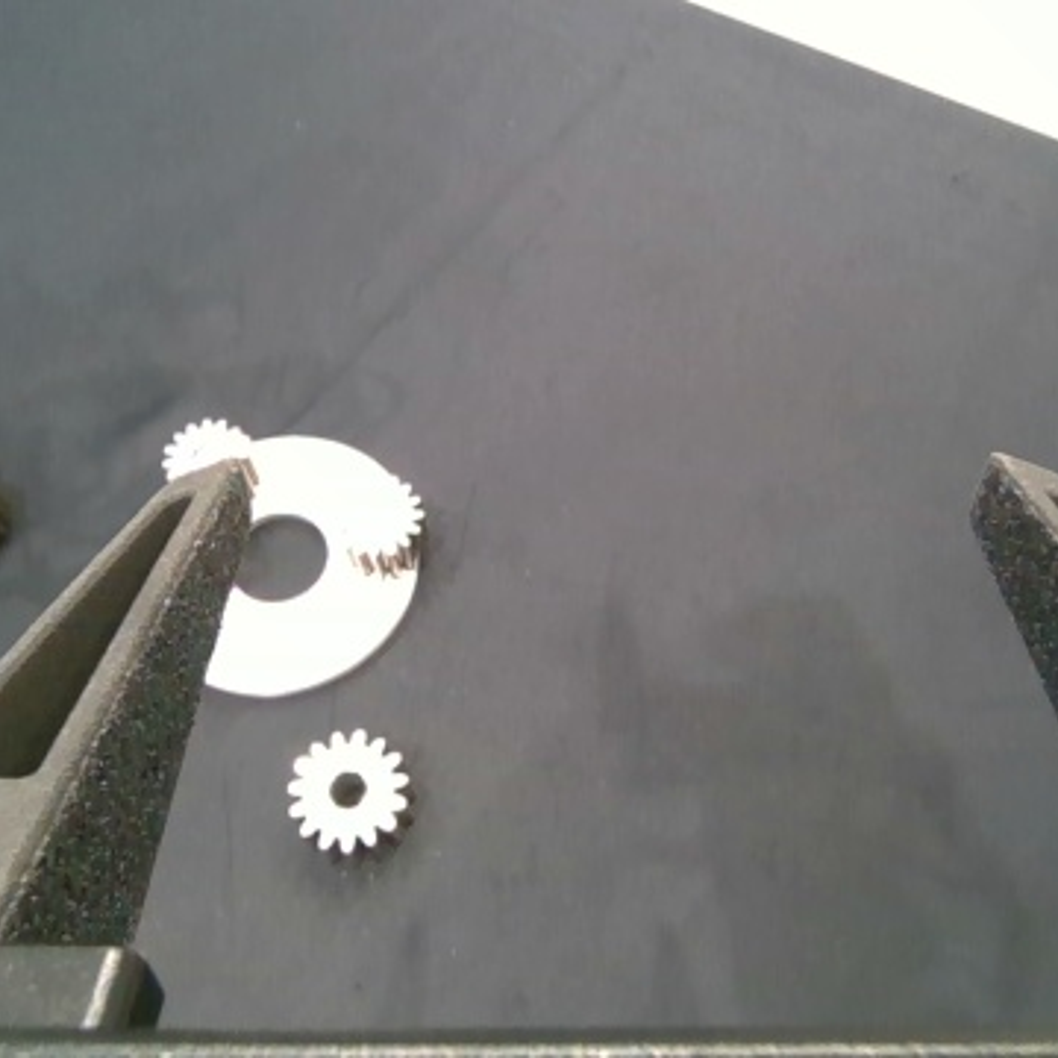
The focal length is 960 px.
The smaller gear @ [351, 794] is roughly 5.0cm across.
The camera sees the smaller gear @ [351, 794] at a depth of 42.8cm.
